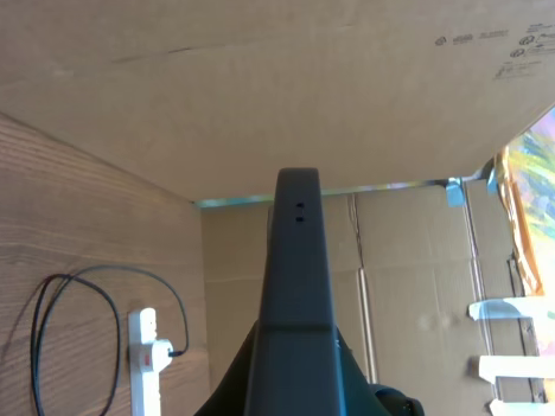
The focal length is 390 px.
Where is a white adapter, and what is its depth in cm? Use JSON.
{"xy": [152, 350], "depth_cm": 65.4}
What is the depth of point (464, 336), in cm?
99.3
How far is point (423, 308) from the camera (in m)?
1.015
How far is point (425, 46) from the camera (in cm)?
41.8
